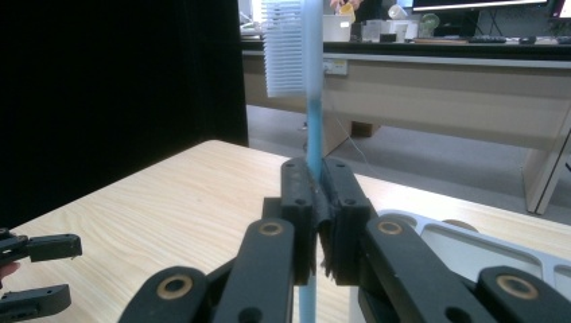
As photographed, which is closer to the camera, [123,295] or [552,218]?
[123,295]

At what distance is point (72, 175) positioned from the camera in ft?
3.619

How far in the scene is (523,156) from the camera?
1878mm

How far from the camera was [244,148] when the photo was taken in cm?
65.0

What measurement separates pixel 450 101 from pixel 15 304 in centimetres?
155.9

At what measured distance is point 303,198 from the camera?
8.0 cm

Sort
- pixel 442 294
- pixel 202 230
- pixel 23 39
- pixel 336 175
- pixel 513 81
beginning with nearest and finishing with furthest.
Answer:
pixel 442 294, pixel 336 175, pixel 202 230, pixel 23 39, pixel 513 81

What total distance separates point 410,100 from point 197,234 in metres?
1.373

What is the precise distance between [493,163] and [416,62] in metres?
0.939

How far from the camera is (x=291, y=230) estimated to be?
2.75 inches

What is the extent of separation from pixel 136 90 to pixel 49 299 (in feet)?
3.964

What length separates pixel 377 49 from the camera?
101.2 cm

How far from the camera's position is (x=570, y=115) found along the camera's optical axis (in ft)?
3.732

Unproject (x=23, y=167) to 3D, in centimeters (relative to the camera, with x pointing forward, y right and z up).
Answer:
(96.1, -86.5, -2.1)

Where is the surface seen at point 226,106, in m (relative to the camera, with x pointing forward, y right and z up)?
(1.500, -0.298, 0.279)

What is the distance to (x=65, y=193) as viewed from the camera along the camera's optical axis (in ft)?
3.590

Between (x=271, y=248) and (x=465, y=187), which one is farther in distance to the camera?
(x=465, y=187)
